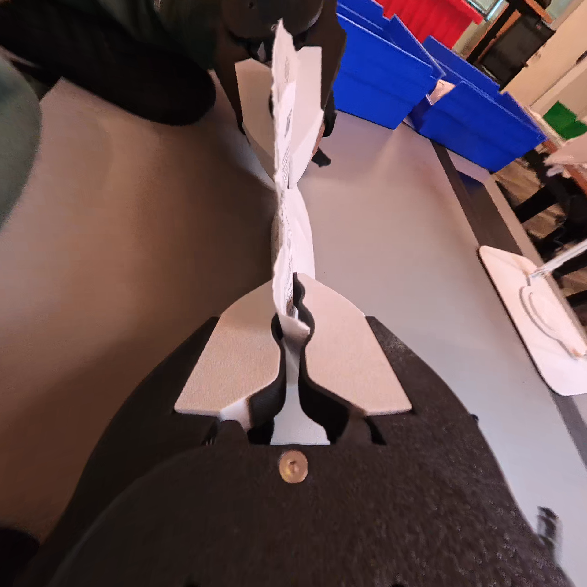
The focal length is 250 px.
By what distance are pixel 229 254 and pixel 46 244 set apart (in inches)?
4.54

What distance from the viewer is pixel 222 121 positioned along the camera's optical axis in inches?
11.21

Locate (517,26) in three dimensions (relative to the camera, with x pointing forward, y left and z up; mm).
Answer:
(2754, -2508, 2990)

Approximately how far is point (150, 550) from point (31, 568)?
20 millimetres

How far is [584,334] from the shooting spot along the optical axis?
40.7cm

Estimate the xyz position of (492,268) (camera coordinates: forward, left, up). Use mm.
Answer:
(375, -303, 37)

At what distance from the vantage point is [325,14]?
168mm

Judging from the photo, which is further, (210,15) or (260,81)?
(210,15)

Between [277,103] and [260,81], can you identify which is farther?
[260,81]

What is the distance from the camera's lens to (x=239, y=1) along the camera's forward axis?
171mm

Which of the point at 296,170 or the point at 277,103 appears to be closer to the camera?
the point at 277,103

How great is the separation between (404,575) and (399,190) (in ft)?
1.39

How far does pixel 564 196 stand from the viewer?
52.10 inches

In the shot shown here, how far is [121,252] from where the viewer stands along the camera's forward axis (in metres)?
0.17

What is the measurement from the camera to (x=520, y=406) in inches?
10.48

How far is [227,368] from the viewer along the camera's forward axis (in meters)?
0.07

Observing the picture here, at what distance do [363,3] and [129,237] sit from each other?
608 millimetres

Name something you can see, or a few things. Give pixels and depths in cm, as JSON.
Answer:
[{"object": "grey table", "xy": [397, 222], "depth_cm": 33.6}]
